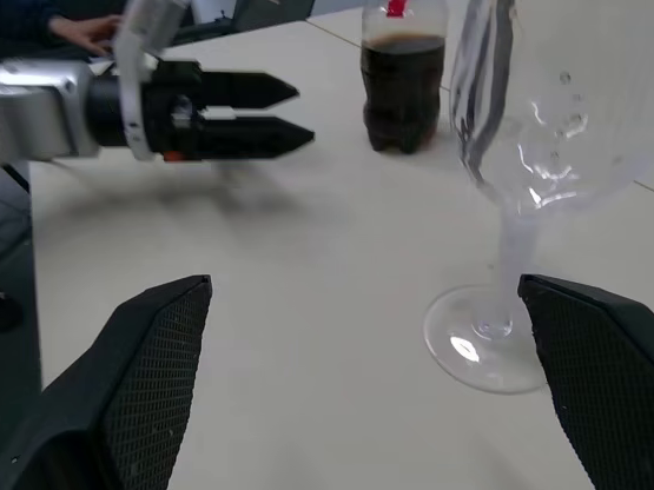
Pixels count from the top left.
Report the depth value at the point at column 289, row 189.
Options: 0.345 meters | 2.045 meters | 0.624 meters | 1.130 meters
0.345 meters
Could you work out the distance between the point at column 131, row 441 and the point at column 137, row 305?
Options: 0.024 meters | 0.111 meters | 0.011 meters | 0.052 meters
0.024 meters
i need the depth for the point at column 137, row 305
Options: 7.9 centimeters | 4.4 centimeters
7.9 centimeters
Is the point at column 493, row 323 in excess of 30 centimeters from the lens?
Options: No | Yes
No
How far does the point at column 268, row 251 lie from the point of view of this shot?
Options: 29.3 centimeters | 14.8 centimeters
29.3 centimeters
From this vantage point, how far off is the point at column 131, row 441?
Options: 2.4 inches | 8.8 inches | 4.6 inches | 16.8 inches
2.4 inches
